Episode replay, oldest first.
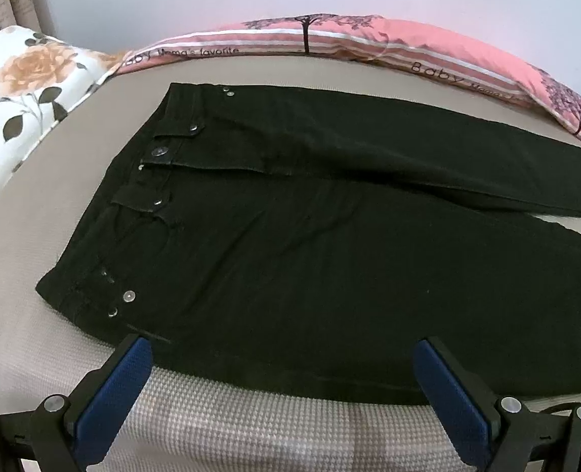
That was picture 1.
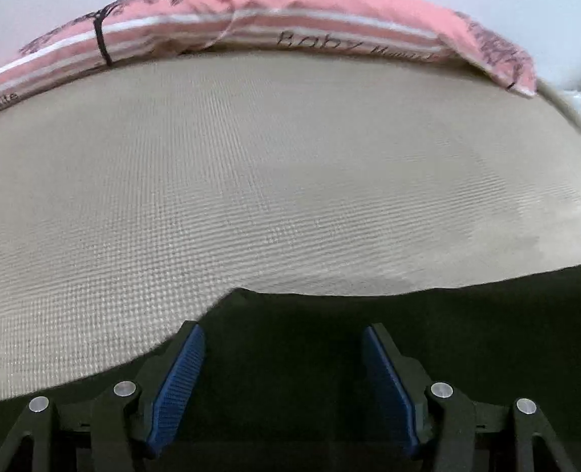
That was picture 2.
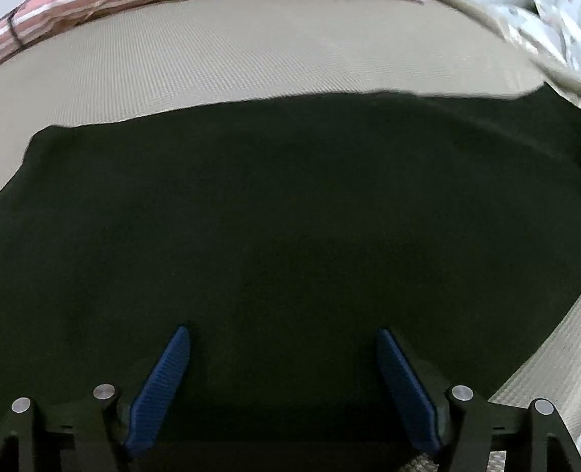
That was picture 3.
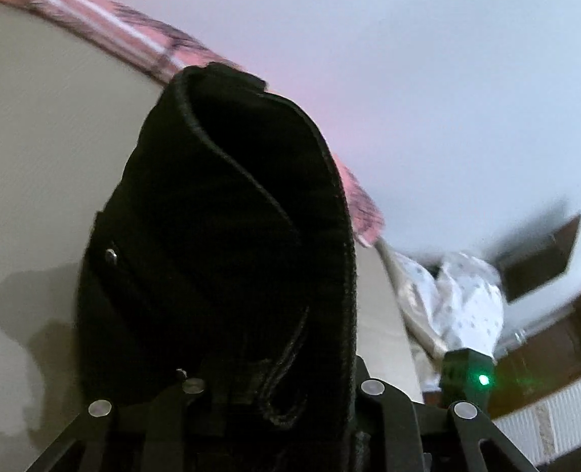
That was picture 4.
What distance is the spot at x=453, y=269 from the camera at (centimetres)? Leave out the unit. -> 126
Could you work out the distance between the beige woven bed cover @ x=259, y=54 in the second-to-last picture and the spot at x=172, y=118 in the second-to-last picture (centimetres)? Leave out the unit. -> 12
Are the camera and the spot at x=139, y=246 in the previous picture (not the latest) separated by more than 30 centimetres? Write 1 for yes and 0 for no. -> 0
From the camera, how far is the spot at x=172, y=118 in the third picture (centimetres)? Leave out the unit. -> 17
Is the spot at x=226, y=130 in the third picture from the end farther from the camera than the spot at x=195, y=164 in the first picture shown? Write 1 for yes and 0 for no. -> 0
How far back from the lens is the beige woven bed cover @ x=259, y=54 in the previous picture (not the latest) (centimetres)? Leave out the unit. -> 24
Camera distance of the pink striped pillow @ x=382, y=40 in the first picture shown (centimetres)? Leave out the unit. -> 42
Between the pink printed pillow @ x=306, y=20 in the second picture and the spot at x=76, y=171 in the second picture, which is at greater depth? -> pink printed pillow @ x=306, y=20 in the second picture
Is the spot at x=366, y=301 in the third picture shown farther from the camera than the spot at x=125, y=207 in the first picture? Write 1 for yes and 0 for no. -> 0
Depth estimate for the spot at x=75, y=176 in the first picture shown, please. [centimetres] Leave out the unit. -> 32
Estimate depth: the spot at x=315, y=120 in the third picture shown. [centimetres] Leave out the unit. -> 18
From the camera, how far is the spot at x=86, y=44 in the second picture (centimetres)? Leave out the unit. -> 22
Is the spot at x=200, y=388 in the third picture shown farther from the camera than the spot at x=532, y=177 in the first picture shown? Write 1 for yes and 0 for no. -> 0
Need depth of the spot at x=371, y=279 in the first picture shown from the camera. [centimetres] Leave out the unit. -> 23
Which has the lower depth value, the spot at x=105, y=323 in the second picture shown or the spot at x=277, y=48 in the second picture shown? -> spot at x=105, y=323 in the second picture shown
